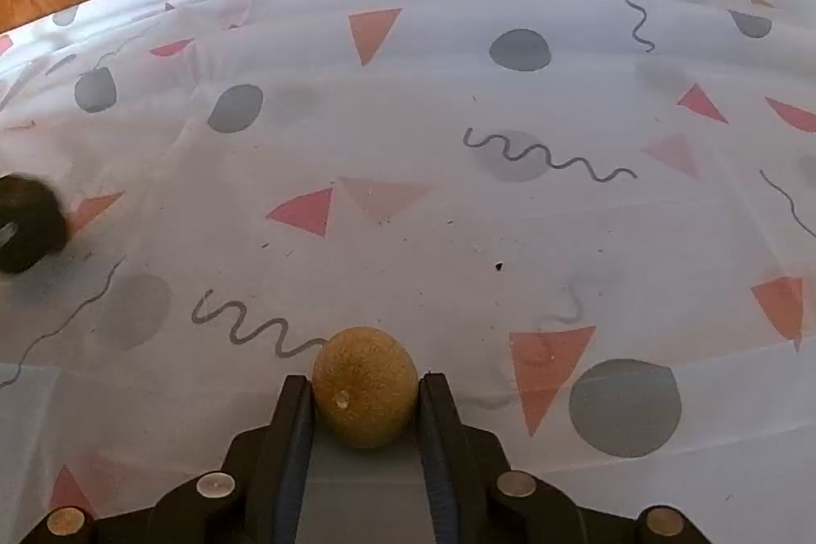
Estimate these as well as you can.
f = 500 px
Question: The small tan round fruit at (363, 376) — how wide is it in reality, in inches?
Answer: Around 0.9 inches.

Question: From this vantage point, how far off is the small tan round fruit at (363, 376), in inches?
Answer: Around 4.3 inches.

